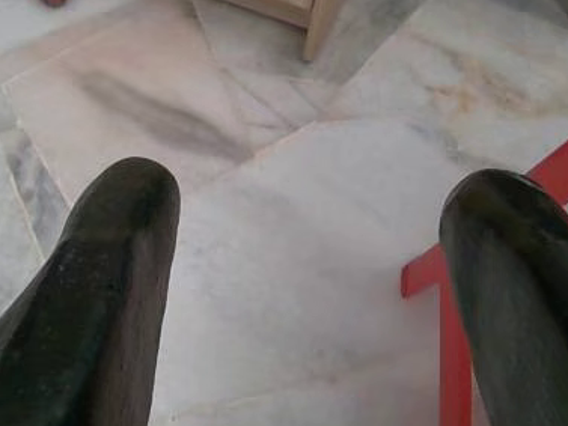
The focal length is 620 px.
Question: From this vantage point, how far off is the spot at (293, 312)?
Answer: 67.4 centimeters

Question: How much distance separates the camera from the spot at (232, 41)?
Answer: 85.3 centimeters

Question: From the camera, how far is the spot at (493, 121)?
Answer: 84.8 centimeters

Question: Is it the case that the spot at (53, 169) lies farther from the camera than the spot at (303, 80)?
Answer: no

Question: What's the spatial distance between the spot at (180, 27) and the spot at (232, 41)?
Answer: 7.7 centimeters

Question: What is the depth value of the spot at (180, 27)?
Answer: 85.2 centimeters

Question: Please tell me the depth of the spot at (20, 194) as seen from the camera.
Answer: 69.6 centimeters

